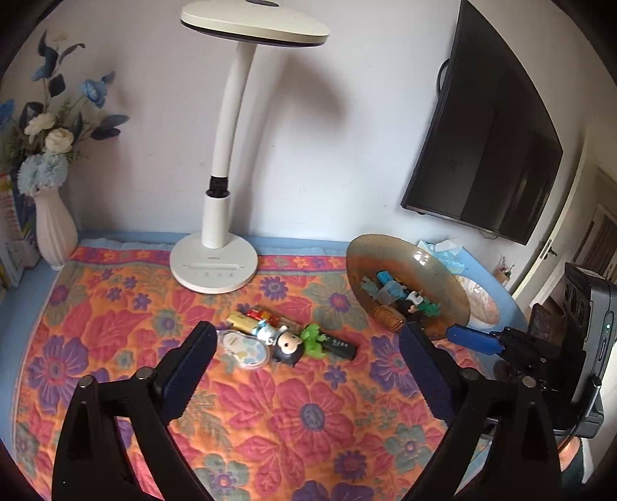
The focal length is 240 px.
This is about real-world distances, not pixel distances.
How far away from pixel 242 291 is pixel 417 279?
0.384 m

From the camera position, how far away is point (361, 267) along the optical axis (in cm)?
48.8

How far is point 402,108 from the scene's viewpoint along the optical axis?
41.4cm

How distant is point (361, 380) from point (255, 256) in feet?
0.903

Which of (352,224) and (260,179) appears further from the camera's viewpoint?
(352,224)

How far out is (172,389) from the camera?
6.1 centimetres

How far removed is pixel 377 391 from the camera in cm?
27.6

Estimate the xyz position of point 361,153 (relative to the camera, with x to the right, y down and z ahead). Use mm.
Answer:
(119, -224, 466)

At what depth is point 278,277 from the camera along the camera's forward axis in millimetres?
418

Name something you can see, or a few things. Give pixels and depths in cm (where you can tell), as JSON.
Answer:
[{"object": "TV", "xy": [489, 142], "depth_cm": 39.4}, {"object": "tissue box", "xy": [443, 251], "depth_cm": 57.7}, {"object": "oval badge", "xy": [243, 347], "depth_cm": 27.0}, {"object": "amber glass plate", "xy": [447, 279]}, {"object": "white desk lamp", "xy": [213, 266], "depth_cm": 37.5}, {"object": "black stick", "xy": [339, 345], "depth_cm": 31.7}]

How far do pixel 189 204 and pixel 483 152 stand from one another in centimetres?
68.0

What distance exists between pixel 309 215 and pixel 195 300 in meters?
0.312

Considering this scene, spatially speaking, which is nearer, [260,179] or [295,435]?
[295,435]

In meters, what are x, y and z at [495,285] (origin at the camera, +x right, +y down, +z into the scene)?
(0.533, 0.079, 0.506)

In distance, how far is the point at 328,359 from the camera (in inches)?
12.05

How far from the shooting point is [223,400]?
22.1cm

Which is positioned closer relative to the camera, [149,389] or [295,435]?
[149,389]

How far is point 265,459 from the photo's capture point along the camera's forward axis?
176mm
